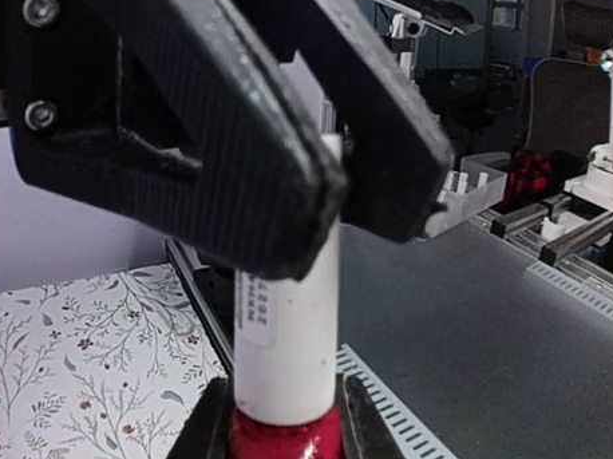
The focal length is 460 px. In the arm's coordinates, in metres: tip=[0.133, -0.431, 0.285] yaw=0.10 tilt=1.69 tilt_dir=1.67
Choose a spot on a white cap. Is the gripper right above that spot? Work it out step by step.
White cap: pixel (287, 339)
Where the gripper would land: (283, 396)
Offset right in the image ~ 0.000 m
Offset up in the image ~ -0.022 m (as if seen from straight overhead; perspective puts the point's pixel above the landing spot)
Image right, in the arm's axes = (cos(yaw), sin(yaw)) = (cos(0.10), sin(0.10)) = (0.995, 0.100)
Image up, in the arm's axes = (-sin(yaw), cos(yaw)) = (-0.100, 0.995)
Move = offset right * image right + offset up * image up = 0.000 * (0.995, 0.100) + (-0.022) * (-0.100, 0.995) = (0.002, -0.022) m
New position = tip + move = (0.133, -0.431) + (0.002, -0.022) = (0.135, -0.453) m
Distance to move = sqrt(0.002**2 + (-0.022)**2) = 0.022 m
Lined up (within 0.02 m)? 0.022 >= 0.02, so no
